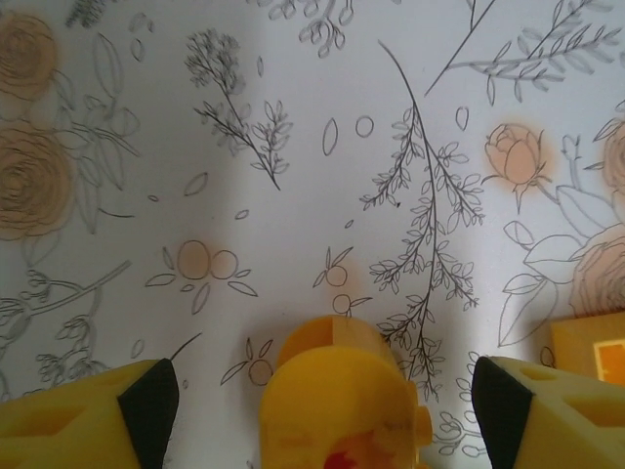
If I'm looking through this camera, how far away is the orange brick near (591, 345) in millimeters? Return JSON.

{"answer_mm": 99}

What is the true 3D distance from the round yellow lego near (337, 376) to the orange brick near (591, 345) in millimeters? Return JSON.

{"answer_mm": 68}

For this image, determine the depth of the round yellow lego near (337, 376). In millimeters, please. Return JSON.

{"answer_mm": 90}

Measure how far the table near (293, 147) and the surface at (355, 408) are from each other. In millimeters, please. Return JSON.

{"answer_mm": 77}

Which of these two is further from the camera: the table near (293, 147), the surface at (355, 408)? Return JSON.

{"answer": "table near (293, 147)"}

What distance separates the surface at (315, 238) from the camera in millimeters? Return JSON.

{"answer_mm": 121}

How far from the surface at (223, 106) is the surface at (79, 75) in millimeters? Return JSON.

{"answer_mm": 49}

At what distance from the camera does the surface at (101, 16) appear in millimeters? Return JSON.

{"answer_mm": 122}

